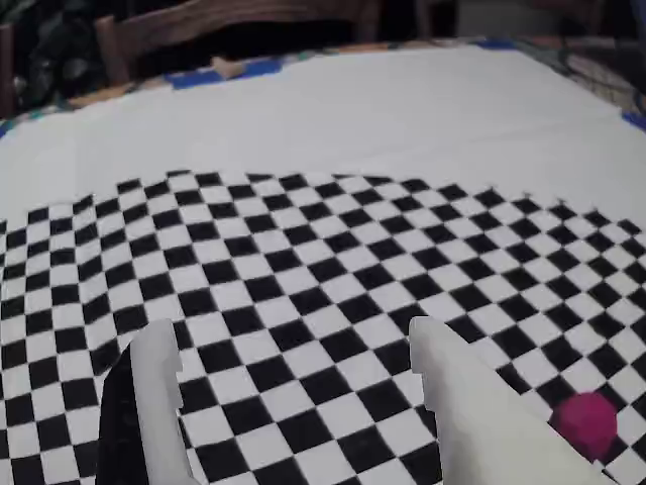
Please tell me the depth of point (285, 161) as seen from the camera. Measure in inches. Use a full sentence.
The z-distance from the camera to point (285, 161) is 16.7 in.
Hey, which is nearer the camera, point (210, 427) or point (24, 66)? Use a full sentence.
Comparing point (210, 427) and point (24, 66), the smaller distance from the camera belongs to point (210, 427).
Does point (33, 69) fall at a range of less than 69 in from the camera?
yes
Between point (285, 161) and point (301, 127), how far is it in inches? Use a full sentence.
Measured point to point, point (301, 127) and point (285, 161) are 2.4 in apart.
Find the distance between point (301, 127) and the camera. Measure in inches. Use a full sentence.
Point (301, 127) sits 18.7 in from the camera.
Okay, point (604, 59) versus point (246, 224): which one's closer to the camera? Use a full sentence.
Point (604, 59) and point (246, 224) differ in depth, and the closer of them is point (246, 224).
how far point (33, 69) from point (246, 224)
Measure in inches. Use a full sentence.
A straight line from point (33, 69) to point (246, 224) would be 30.0 in long.
